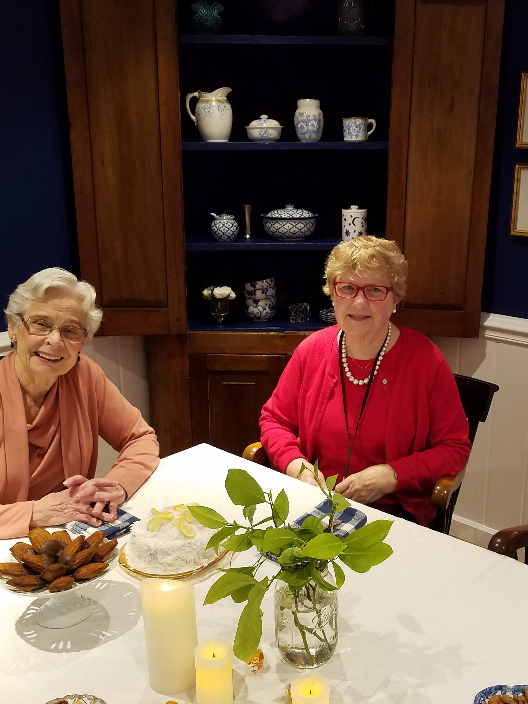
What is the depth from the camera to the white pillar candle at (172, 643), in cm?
101.9
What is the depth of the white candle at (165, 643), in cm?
101.9
